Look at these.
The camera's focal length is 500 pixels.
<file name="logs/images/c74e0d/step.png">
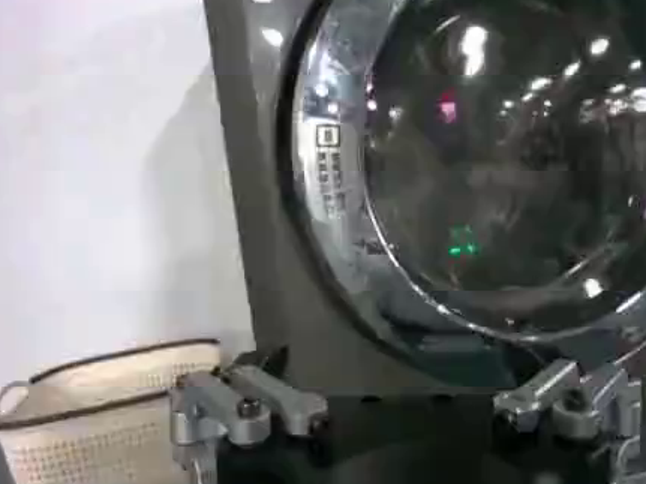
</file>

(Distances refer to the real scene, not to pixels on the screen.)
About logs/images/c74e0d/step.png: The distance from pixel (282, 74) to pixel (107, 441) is 758mm.
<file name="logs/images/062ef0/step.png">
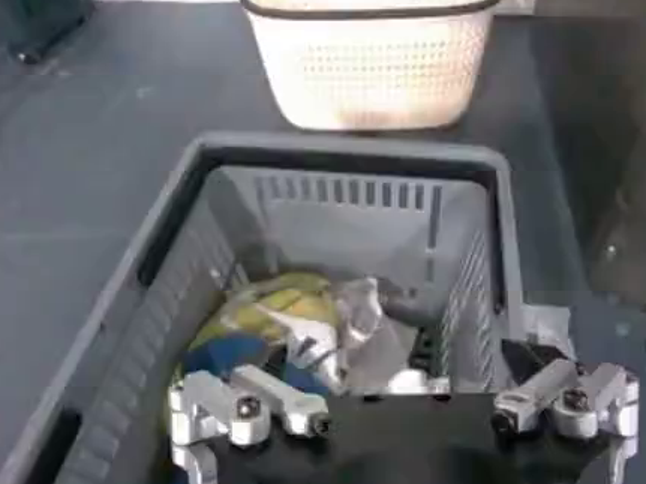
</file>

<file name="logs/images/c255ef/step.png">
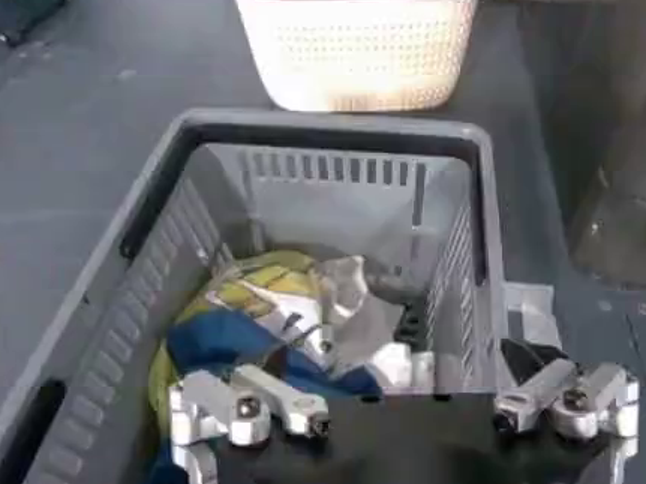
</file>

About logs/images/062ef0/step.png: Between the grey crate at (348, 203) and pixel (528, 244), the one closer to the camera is the grey crate at (348, 203).
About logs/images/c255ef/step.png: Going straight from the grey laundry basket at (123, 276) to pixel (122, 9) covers 1143mm.
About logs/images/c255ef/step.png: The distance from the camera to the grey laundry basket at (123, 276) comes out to 427mm.
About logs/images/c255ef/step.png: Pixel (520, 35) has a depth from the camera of 1055mm.
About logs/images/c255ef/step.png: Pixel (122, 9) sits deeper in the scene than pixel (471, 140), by 873mm.
